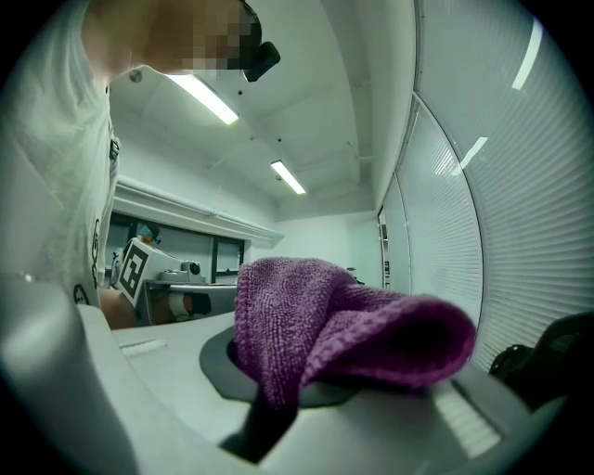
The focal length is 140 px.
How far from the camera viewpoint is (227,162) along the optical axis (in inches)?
109.52

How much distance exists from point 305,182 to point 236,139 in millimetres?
2168

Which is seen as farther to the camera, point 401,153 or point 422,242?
point 401,153

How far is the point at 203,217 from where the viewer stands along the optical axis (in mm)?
2439

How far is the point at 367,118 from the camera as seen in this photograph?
1.77m

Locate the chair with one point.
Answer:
(547,353)

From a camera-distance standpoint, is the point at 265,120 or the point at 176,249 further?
the point at 176,249

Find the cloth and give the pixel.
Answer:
[333, 319]

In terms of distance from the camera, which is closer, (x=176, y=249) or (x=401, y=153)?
(x=401, y=153)

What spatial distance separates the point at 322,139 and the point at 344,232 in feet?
7.75

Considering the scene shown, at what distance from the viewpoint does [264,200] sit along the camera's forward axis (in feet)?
13.73

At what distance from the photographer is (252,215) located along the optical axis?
3.72 metres

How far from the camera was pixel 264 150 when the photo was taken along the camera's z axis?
8.339ft

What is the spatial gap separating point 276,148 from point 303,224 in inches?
94.28

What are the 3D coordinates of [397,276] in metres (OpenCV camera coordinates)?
(1.580, 0.673, 1.795)

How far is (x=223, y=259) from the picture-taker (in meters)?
3.34

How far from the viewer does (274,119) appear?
1.87 metres

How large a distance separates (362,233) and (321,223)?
3.883 feet

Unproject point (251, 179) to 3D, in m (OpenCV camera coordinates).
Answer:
(-1.150, -1.429, 3.521)
